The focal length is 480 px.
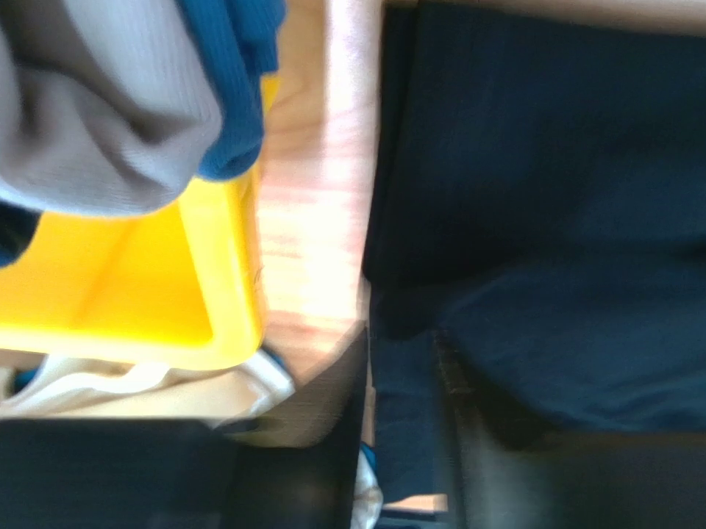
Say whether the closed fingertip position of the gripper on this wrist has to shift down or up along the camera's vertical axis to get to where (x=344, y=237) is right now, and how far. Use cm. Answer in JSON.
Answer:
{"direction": "up", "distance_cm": 3.1}

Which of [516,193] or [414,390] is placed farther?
[414,390]

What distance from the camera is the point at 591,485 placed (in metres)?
0.038

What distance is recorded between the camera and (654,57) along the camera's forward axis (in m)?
0.121

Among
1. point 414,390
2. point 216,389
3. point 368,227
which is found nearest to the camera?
point 368,227

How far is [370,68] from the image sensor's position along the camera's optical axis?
135mm

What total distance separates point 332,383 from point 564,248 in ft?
0.387

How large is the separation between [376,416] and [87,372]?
14.7cm

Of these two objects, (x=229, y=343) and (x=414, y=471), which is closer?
(x=229, y=343)

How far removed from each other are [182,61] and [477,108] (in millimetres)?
106

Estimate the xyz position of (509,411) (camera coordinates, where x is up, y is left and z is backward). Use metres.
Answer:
(-0.025, -0.027, -0.079)

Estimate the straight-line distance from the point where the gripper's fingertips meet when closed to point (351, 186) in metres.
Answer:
0.053

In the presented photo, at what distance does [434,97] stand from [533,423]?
0.099 meters

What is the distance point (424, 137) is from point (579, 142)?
48 mm

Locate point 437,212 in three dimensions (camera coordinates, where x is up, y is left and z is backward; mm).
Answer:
(18, -30, -169)

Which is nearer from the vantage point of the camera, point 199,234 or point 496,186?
point 199,234

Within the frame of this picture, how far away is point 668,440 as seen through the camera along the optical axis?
3.1 centimetres

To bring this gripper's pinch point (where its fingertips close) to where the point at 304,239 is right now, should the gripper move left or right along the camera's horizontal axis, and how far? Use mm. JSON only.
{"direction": "left", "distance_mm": 34}

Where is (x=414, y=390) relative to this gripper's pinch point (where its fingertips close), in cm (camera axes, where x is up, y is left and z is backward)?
(-4.7, -1.8, -10.6)

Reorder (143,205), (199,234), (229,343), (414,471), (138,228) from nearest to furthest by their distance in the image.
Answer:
(143,205) → (199,234) → (229,343) → (138,228) → (414,471)

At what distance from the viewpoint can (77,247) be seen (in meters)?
0.149

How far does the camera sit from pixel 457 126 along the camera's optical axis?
0.471 feet

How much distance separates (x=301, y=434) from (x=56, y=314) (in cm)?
10.0

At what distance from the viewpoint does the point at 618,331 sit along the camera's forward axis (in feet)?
0.650

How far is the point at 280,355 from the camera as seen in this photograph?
248 mm

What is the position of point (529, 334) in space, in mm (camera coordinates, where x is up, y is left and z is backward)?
(-32, -80, -209)

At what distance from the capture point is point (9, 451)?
3.5cm
